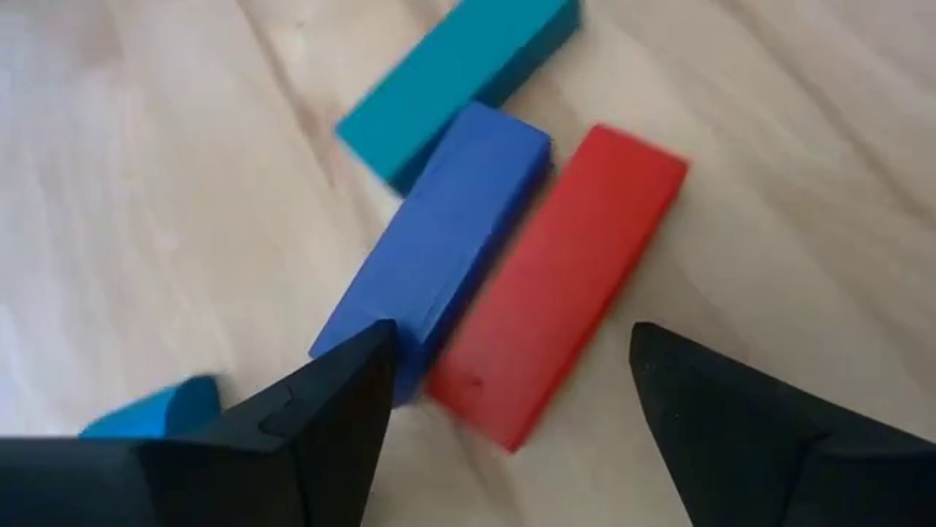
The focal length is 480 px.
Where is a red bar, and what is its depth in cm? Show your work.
Position in the image: (521, 337)
Edges: (468, 420), (645, 144)
Size in the image = √((645 − 468)² + (420 − 144)²) = 328 px
Physical size ≈ 7.0 cm
Distance from the camera = focal length × physical size ÷ size in the image = 480 × 7.0 ÷ 328 = 10.2 cm
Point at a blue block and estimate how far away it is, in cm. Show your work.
Position in the image: (420, 275)
Edges: (390, 222), (482, 277)
Size in the image = √((482 − 390)² + (277 − 222)²) = 107 px
Physical size ≈ 2.5 cm
Distance from the camera = focal length × physical size ÷ size in the image = 480 × 2.5 ÷ 107 = 11.2 cm
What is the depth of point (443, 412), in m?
0.113
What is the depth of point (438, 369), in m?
0.102
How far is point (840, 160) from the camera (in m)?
0.106
